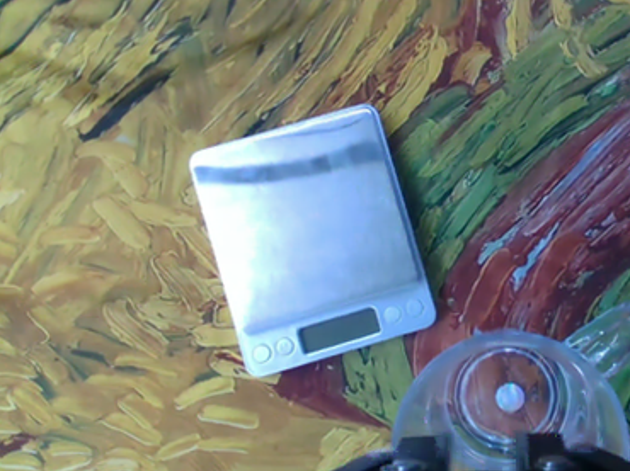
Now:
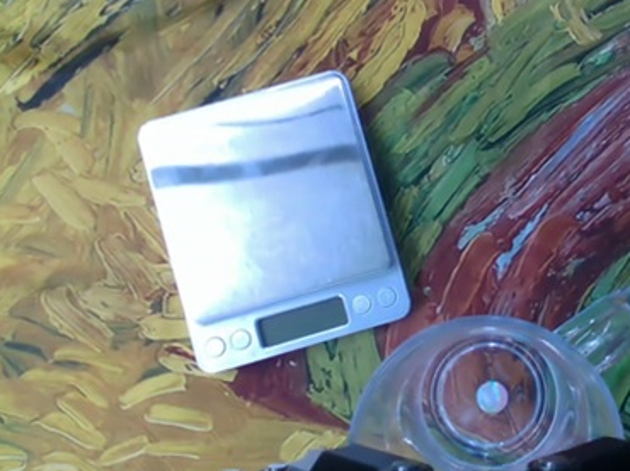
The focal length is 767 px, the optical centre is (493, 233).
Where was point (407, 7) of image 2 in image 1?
[430, 45]
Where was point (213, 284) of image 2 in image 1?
[257, 297]
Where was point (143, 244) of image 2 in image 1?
[195, 260]
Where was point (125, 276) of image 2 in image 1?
[178, 290]
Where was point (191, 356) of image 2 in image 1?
[239, 361]
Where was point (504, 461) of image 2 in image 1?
[521, 455]
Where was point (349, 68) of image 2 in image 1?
[378, 101]
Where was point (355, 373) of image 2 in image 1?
[386, 375]
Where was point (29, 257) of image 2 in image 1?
[91, 273]
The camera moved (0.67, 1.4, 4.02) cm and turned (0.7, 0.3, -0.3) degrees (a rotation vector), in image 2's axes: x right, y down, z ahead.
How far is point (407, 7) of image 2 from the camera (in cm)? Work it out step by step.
Match in image 1: (430, 45)
Lens distortion: small
Without the rotation = (430, 45) rotated by (-0.7, -0.3, 0.3) degrees = (427, 54)
Shift in y = 54 - 7 = 47 px
Pixels from centre = 54 - 233 = -179 px
Depth = (focal length * move down - pixels from centre * move ahead) / shift = (767 * 1.4 - (-179) * 4.02) / 47 = (1073.8 - (-719.58)) / 47 = 1793.38 / 47 = 38.2 cm
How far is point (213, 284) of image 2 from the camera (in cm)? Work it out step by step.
Match in image 1: (257, 297)
Lens distortion: small
Without the rotation = (257, 297) rotated by (-0.7, -0.3, 0.3) degrees = (252, 305)
Shift in x = 252 - 213 = 39 px
Pixels from centre = 252 - 493 = -241 px
Depth = (focal length * move right - pixels from centre * move ahead) / shift = (767 * 0.67 - (-241) * 4.02) / 39 = (513.89 - (-968.82)) / 39 = 1482.71 / 39 = 38.0 cm
